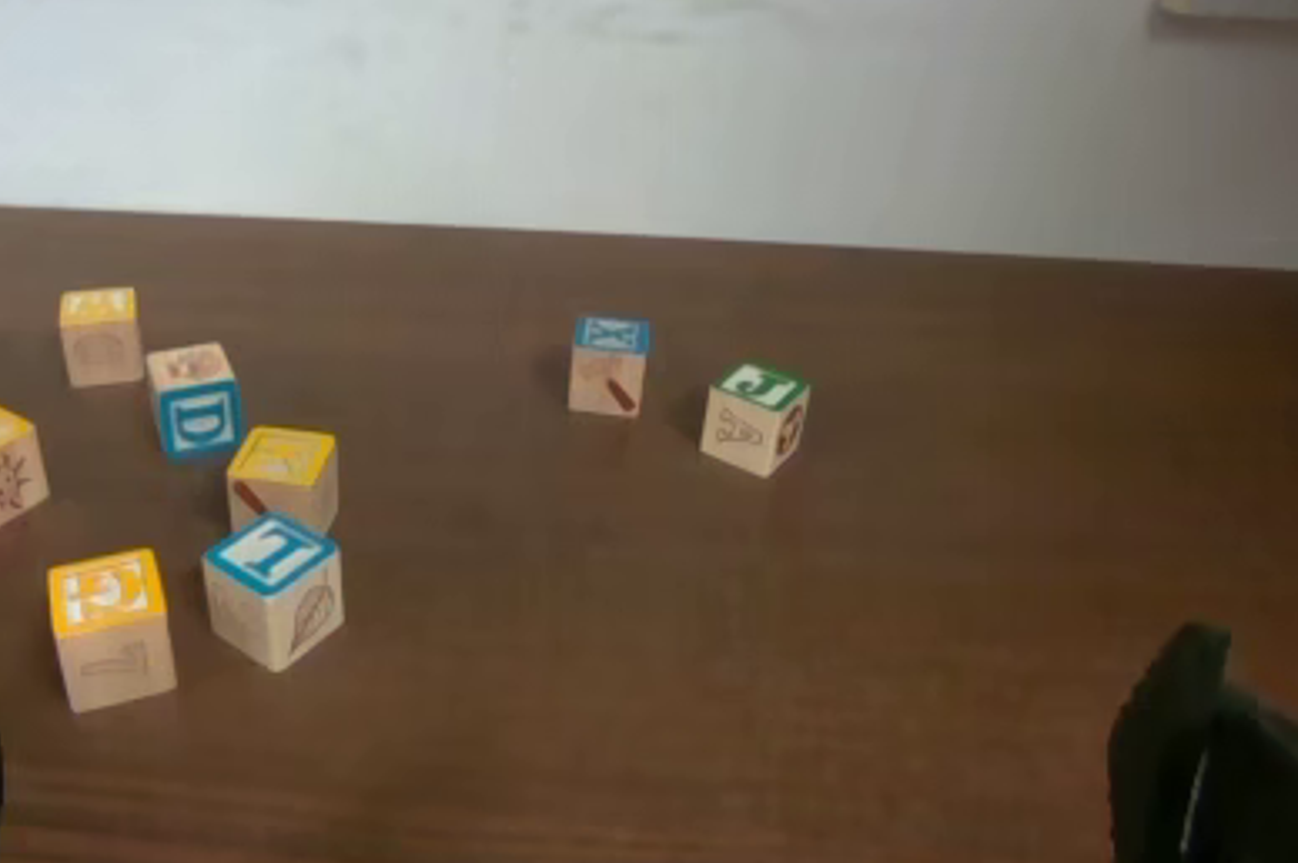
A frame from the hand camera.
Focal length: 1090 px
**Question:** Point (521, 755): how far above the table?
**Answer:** About 0.0 centimeters

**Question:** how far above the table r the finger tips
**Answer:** About 17.2 centimeters

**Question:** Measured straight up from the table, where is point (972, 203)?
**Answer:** About 3.1 centimeters

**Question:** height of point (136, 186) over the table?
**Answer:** About 1.5 centimeters

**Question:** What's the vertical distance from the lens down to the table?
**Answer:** About 24.9 centimeters

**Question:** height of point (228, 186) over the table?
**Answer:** About 1.8 centimeters

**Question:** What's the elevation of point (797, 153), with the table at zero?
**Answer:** About 5.5 centimeters

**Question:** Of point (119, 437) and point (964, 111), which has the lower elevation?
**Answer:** Point (119, 437)

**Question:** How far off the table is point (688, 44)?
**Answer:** About 11.3 centimeters

